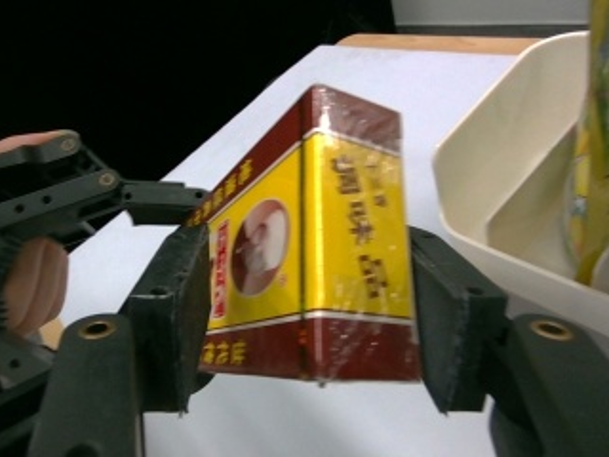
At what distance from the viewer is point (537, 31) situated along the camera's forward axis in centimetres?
139.1

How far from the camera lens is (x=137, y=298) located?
0.065 meters

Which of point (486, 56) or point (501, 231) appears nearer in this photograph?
point (501, 231)

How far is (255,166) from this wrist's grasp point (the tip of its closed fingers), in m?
0.028

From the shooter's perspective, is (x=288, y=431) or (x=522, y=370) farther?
(x=288, y=431)

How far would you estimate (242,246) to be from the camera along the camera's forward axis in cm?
10.6

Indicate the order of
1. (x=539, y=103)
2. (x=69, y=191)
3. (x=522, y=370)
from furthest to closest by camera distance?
(x=539, y=103), (x=69, y=191), (x=522, y=370)

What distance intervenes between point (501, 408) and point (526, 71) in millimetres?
266

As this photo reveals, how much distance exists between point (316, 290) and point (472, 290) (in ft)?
0.092

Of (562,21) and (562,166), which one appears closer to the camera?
(562,166)

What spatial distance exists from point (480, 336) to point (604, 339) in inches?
8.46

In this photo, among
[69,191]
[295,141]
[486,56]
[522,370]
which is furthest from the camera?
[486,56]

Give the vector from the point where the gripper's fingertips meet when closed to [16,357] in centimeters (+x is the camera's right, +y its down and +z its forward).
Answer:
(-9.4, 3.5, 1.6)

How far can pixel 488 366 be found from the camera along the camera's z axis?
0.235ft

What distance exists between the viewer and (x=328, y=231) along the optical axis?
87mm

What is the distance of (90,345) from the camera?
0.060m

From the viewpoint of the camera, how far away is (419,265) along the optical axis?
0.086 m

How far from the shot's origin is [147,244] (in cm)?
44.0

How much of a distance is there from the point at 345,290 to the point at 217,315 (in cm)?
4.7

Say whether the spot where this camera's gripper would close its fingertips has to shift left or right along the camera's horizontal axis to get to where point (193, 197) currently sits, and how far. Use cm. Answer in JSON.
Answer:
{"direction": "left", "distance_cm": 4.1}

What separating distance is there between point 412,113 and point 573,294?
0.852 ft

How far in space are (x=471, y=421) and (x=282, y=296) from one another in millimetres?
190

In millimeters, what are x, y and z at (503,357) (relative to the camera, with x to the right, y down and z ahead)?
(31, 20, 68)

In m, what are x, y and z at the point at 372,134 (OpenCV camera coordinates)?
(0.015, -0.022, 0.098)

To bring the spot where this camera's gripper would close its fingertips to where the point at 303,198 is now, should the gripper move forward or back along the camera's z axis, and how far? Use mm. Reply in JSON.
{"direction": "back", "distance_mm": 22}

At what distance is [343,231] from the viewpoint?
8.9 centimetres

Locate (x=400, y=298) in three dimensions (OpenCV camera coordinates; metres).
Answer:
(0.020, 0.015, 0.089)
